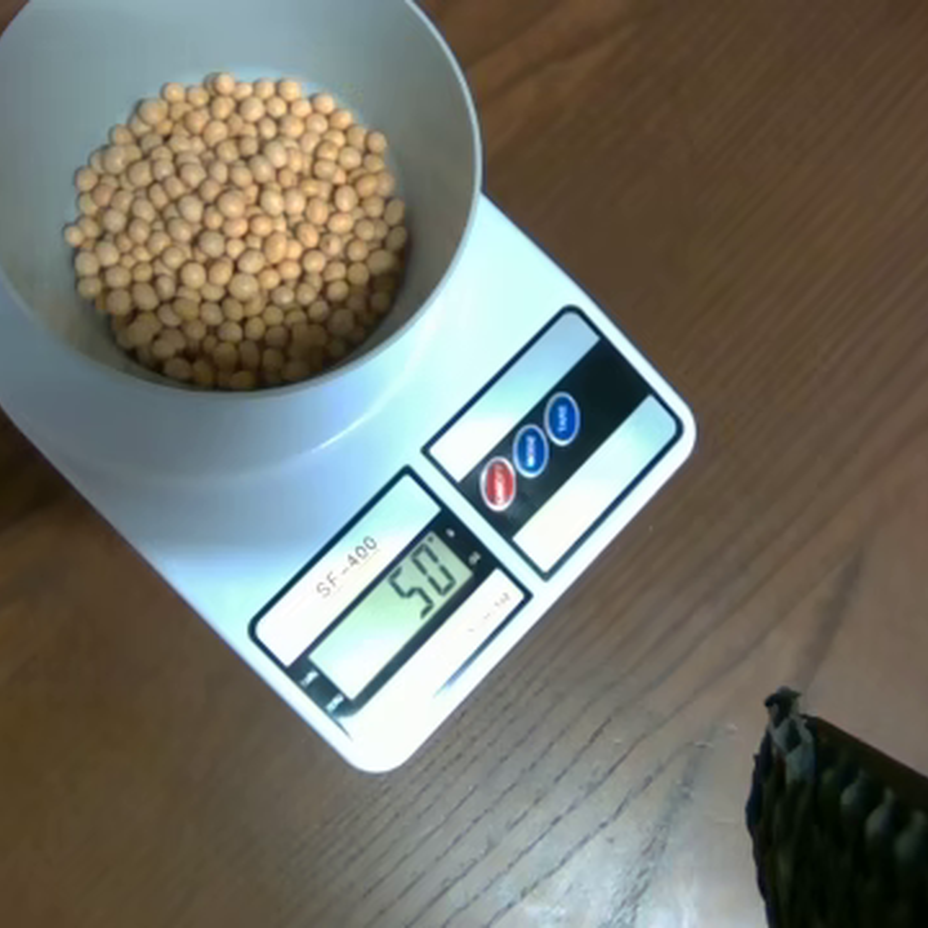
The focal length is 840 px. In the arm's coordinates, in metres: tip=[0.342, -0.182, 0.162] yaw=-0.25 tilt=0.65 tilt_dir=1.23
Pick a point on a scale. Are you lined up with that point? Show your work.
Scale: pixel (372, 511)
Going straight down, the gripper lands at: (329, 677)
Offset right in the picture: about 0.012 m
Offset up in the picture: about 0.047 m
Picture right, in the arm's axes = (cos(yaw), sin(yaw)) = (cos(-0.25), sin(-0.25)) = (0.969, -0.247)
Picture up, in the arm's axes = (-sin(yaw), cos(yaw)) = (0.247, 0.969)
Move = offset right * picture right + offset up * picture up = 0.012 * (0.969, -0.247) + 0.047 * (0.247, 0.969) = (0.023, 0.043) m
New position = tip + move = (0.342, -0.182) + (0.023, 0.043) = (0.365, -0.139) m
Length of the move = sqrt(0.023^2 + 0.043^2) = 0.049 m
Lined up (within 0.02 m)? 0.049 >= 0.02, so no
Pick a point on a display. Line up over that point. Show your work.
Display: pixel (424, 581)
Going straight down, the gripper lands at: (329, 677)
Offset right in the picture: about 0.028 m
Offset up in the picture: about 0.028 m
Picture right, in the arm's axes = (cos(yaw), sin(yaw)) = (cos(-0.25), sin(-0.25)) = (0.969, -0.247)
Picture up, in the arm's axes = (-sin(yaw), cos(yaw)) = (0.247, 0.969)
Move = offset right * picture right + offset up * picture up = 0.028 * (0.969, -0.247) + 0.028 * (0.247, 0.969) = (0.034, 0.020) m
New position = tip + move = (0.342, -0.182) + (0.034, 0.020) = (0.376, -0.162) m
Length of the move = sqrt(0.034^2 + 0.020^2) = 0.039 m
Lined up before the move (within 0.02 m)? 0.039 >= 0.02, so no
